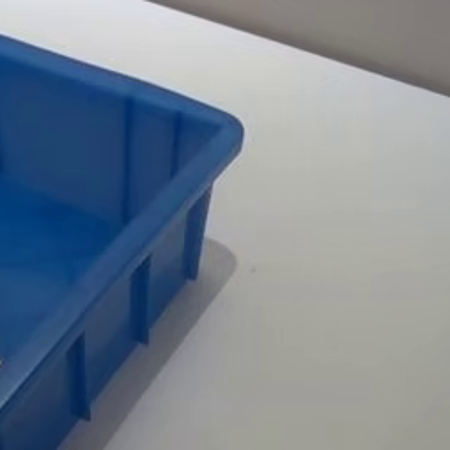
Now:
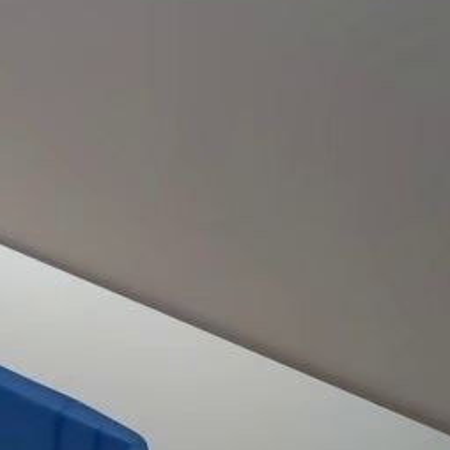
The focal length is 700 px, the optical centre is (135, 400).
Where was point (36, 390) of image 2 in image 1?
[97, 74]
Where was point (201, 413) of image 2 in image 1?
[290, 129]
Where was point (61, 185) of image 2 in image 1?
out of view
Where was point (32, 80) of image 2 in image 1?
out of view
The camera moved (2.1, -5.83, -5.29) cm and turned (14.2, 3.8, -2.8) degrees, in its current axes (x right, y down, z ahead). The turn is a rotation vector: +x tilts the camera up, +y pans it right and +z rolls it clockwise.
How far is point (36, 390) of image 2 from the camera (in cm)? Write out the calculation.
In image 1: (97, 74)
Lens distortion: small
Corrected for the turn = (97, 74) rotated by (-14.2, -3.8, 2.8) degrees = (66, 263)
Shift in y = 263 - 390 = -127 px
Pixels from centre = 263 - 400 = -137 px
Depth = (focal length * move down - pixels from centre * move ahead) / shift = (700 * (-5.83) - (-137) * (-5.29)) / (-127) = (-4081 - 724.73) / (-127) = -4805.73 / (-127) = 37.8 cm
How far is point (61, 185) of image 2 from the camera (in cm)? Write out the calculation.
In image 1: out of view, so can't triangulate
Estimated depth: about 58.5 cm
